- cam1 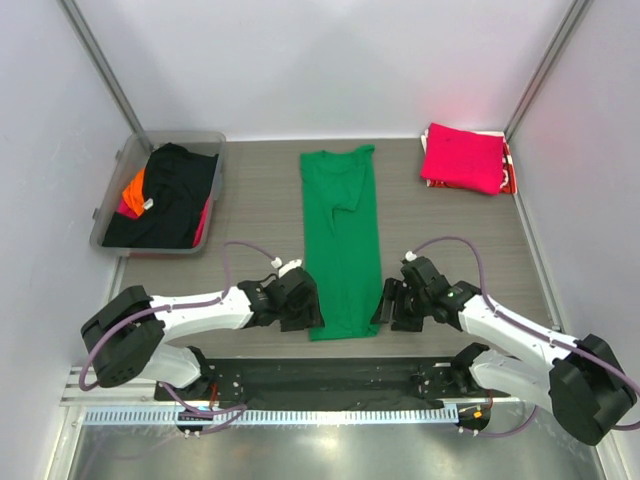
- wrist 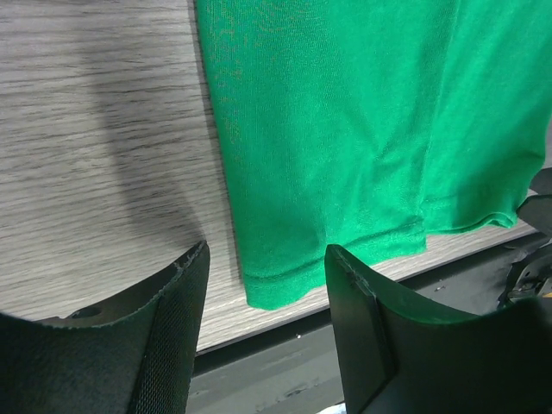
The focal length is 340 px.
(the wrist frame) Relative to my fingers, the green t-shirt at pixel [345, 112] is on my right.
